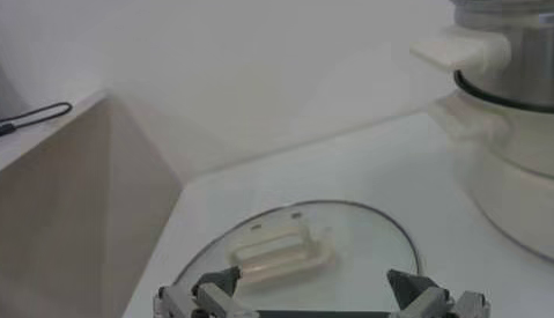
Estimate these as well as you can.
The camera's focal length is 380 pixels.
Let me know the depth of the spot at pixel (252,110). Report lengths in cm. Reply in plain English.
Roughly 66.3 centimetres.

What is the depth value of the spot at pixel (28,302) (cm)? Reply in plain English.
Close to 87.8 centimetres.

What is the depth value of the spot at pixel (298,279) (cm)? Reply in plain English.
38.9 centimetres, roughly.

Depth of the spot at pixel (546,287) from the viewer (cm)? Reply in plain English.
29.0 centimetres, roughly.

